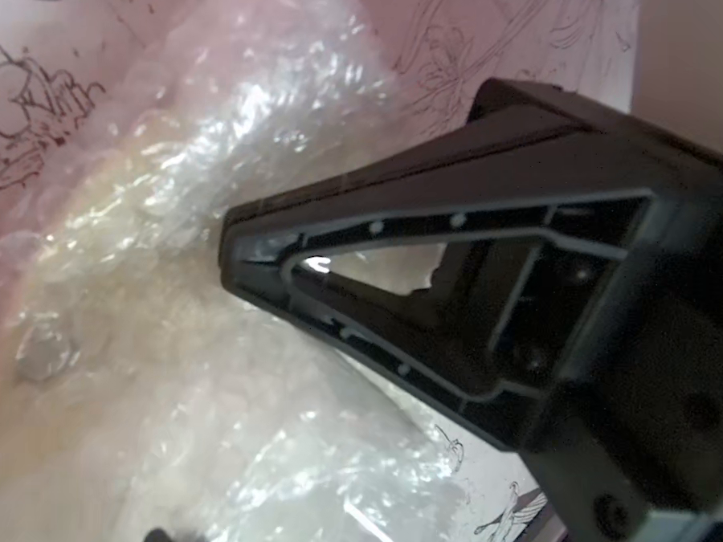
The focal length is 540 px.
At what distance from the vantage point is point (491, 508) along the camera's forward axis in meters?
0.337

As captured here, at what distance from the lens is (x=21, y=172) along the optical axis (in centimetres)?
9.4

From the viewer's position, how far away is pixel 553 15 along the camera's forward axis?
0.285 m

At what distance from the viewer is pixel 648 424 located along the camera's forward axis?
0.424 feet

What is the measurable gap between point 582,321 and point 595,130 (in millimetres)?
36

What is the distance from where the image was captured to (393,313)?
13.4 centimetres

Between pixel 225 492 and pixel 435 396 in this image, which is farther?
pixel 435 396

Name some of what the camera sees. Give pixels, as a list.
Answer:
- plate [85,360]

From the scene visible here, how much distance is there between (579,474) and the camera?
13.2 centimetres

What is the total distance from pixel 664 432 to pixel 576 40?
23.5 cm

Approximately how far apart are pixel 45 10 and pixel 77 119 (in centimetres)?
2.1

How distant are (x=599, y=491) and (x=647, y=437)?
0.013 meters

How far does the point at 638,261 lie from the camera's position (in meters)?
0.119

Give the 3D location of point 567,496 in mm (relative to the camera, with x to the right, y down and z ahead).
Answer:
(40, 45, 135)

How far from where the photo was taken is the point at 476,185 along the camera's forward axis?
4.59 inches

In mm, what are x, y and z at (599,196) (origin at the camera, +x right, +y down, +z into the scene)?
(38, -12, 112)
